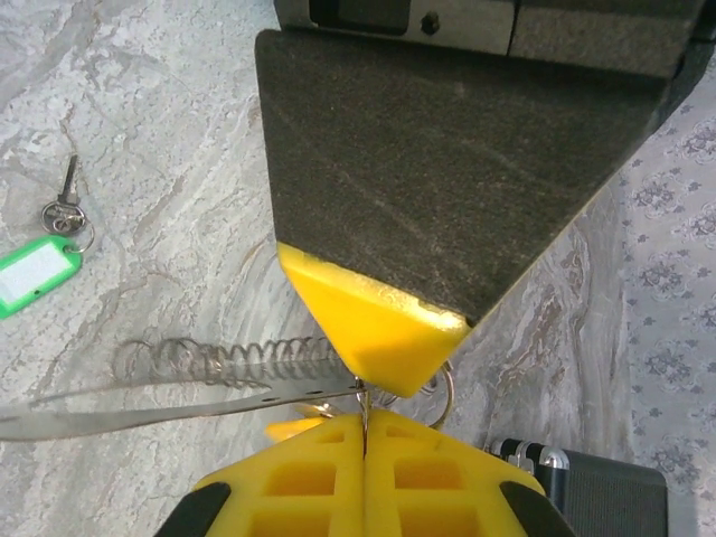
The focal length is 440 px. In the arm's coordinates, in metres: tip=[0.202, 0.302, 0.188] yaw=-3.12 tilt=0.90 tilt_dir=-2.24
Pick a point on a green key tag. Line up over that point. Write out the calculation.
Green key tag: at (48, 260)
Going straight down, the gripper lands at: (156, 395)
Error right in the picture ≈ -0.053 m
Error up in the picture ≈ 0.064 m
Picture right, in the arm's axes = (cos(yaw), sin(yaw)) = (cos(-3.12), sin(-3.12)) = (-1.000, -0.022)
Picture up, in the arm's axes = (-sin(yaw), cos(yaw)) = (0.022, -1.000)
Move = error right × picture right + error up × picture up = -0.053 × (-1.000, -0.022) + 0.064 × (0.022, -1.000) = (0.054, -0.063) m
New position = tip + move = (0.202, 0.302) + (0.054, -0.063) = (0.256, 0.239) m
Length of the move = √(0.054² + (-0.063)²) = 0.083 m
Lined up already (within 0.02 m)? 0.083 ≥ 0.02, so no
